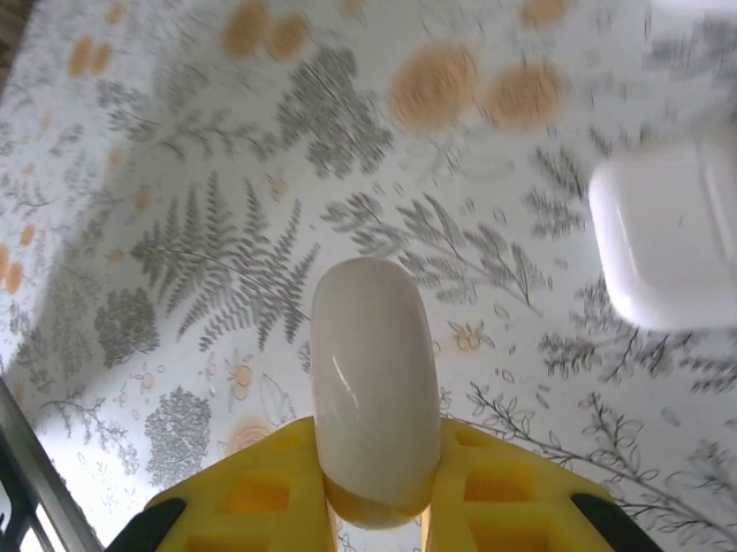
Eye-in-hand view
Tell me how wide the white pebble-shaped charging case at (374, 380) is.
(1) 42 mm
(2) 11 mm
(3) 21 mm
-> 3
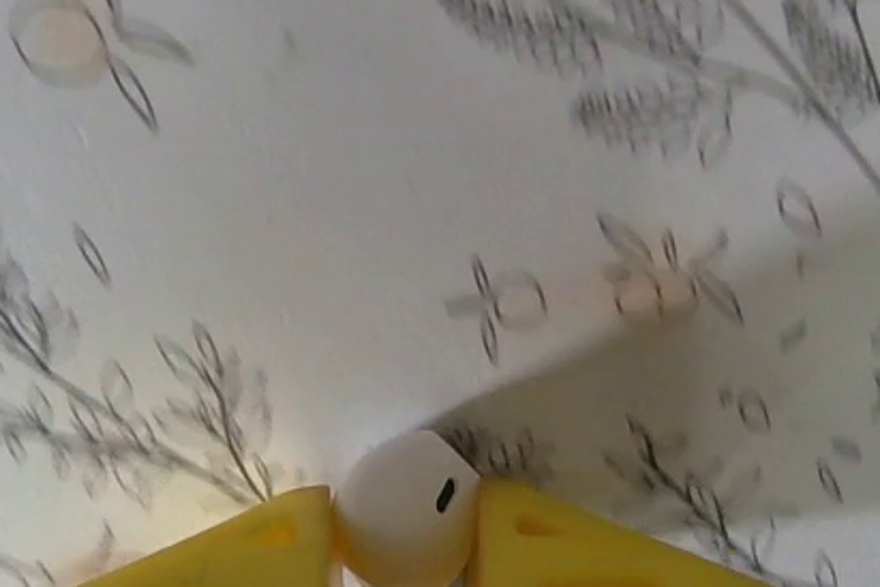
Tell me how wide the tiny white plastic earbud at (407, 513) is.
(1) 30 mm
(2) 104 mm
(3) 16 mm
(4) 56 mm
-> 3
